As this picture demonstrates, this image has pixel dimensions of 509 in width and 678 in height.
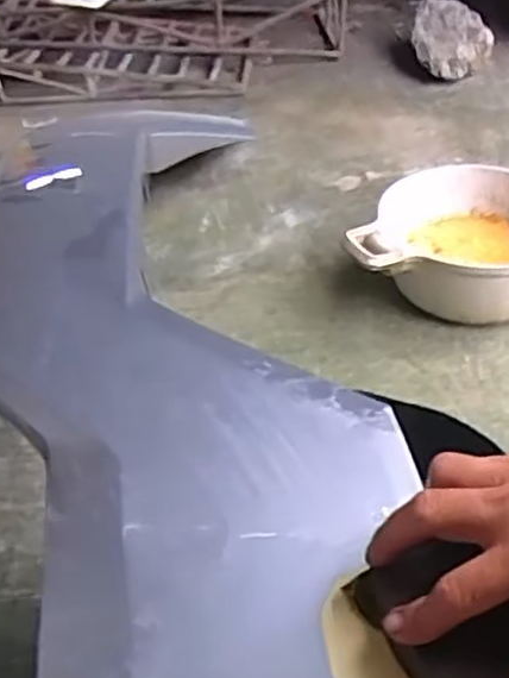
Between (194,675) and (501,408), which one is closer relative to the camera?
(194,675)

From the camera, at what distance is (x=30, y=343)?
617 mm

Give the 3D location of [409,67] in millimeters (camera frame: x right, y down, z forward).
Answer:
(326, -569, 1662)

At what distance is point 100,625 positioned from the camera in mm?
446

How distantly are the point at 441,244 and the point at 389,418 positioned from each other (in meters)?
0.587

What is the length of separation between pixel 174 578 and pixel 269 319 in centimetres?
59.9

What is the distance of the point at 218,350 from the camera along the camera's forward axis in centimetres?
59.1

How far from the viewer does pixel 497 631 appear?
1.273 ft

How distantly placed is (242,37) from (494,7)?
60.4cm

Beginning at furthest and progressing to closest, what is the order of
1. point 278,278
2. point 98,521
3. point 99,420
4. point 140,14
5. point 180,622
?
1. point 140,14
2. point 278,278
3. point 99,420
4. point 98,521
5. point 180,622

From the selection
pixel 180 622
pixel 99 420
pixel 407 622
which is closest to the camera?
pixel 407 622

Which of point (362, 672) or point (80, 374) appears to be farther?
point (80, 374)

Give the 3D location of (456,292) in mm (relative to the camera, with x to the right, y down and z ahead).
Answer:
(242, -57, 954)

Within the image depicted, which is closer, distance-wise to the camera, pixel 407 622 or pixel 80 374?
pixel 407 622

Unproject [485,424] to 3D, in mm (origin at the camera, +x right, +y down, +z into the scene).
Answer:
(254, 92, 877)

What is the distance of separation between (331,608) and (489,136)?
116.3 cm

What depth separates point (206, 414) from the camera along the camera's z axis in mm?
541

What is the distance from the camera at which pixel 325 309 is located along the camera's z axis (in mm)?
1035

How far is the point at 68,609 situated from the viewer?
457 millimetres

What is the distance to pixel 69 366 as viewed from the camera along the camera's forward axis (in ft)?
1.932

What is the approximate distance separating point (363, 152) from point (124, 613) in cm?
107.7

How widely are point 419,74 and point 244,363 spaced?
122.4cm

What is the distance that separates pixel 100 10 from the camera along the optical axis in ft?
5.366
